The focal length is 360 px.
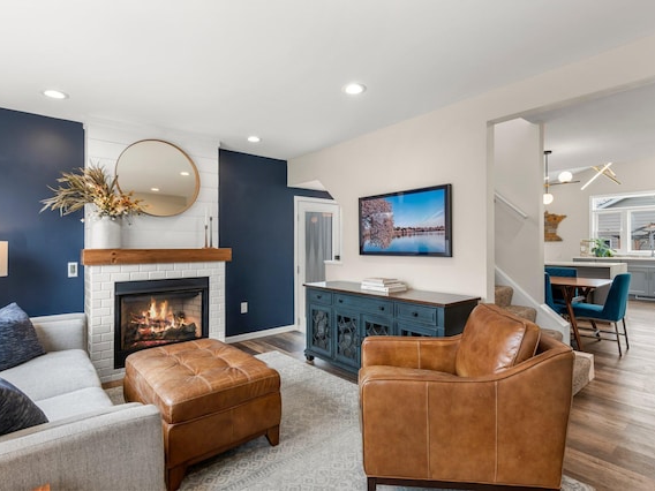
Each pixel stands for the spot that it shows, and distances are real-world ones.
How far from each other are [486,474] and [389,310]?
4.89 ft

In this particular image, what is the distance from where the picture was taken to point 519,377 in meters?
1.51

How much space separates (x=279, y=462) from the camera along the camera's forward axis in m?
1.97

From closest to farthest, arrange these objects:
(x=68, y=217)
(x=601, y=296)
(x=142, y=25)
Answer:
(x=142, y=25) < (x=68, y=217) < (x=601, y=296)

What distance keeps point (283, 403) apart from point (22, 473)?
1.85 m

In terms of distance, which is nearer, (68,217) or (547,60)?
(547,60)

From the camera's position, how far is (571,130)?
3.97 meters

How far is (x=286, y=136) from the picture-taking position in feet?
12.6

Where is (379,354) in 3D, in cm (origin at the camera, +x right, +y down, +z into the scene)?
(31, 65, 217)

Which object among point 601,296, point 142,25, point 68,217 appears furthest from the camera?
point 601,296

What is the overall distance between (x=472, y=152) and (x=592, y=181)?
248 inches

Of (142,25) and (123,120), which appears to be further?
(123,120)

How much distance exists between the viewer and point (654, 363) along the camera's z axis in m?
3.50

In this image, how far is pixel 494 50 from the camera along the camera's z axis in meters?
2.17

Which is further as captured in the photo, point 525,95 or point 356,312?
point 356,312

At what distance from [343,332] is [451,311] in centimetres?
110

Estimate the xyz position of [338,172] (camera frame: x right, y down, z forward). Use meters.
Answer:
(0.12, -0.84, 4.15)

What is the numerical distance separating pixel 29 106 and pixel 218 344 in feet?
8.31

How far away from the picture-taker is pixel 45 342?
2.55 m

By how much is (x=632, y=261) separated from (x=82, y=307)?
29.7 feet

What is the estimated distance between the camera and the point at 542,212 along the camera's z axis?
356 centimetres

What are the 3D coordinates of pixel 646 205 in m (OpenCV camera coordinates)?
(6.33, -0.79, 7.29)

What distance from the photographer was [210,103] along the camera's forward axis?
2936mm
